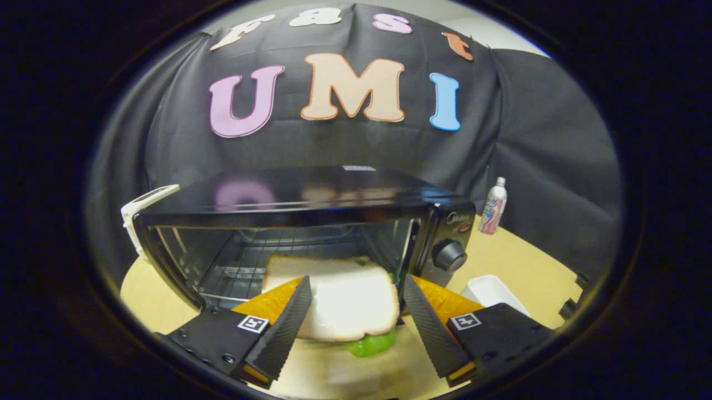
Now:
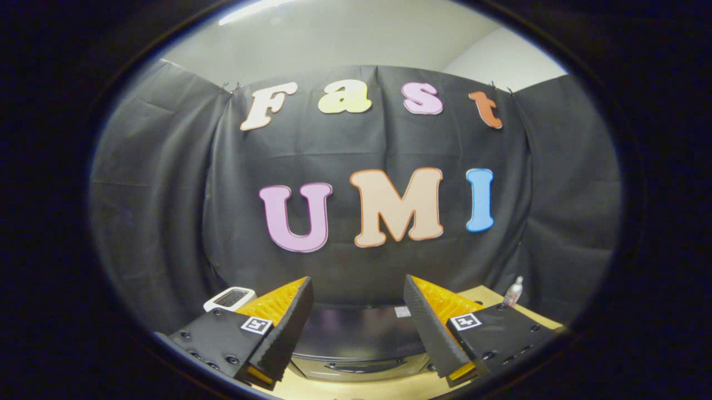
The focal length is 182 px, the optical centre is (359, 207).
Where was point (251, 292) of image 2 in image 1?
[174, 186]
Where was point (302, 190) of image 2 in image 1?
[254, 74]
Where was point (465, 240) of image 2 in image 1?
[429, 136]
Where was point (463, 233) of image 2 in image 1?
[426, 127]
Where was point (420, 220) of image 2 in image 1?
[377, 100]
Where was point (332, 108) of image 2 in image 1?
[302, 23]
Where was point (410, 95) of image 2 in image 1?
[381, 20]
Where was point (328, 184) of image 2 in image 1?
[281, 65]
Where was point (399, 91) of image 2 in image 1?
[371, 16]
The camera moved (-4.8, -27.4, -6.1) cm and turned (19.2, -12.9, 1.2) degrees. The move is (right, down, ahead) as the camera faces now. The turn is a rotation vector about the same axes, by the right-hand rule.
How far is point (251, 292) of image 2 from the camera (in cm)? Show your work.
In image 1: (174, 186)
Lens distortion: too large to triangulate
Estimated depth: about 47.3 cm
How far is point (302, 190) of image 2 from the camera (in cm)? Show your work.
In image 1: (254, 74)
Lens distortion: too large to triangulate
Estimated depth: about 63.2 cm
